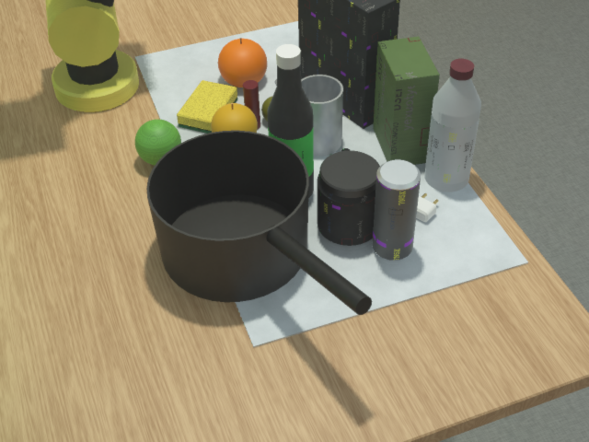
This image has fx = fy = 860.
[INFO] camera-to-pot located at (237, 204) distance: 119.0 centimetres
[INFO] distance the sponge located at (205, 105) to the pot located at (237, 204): 20.7 centimetres
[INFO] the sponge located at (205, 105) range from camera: 131.5 centimetres
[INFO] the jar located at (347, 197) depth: 107.1 centimetres
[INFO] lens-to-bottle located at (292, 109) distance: 108.7 centimetres
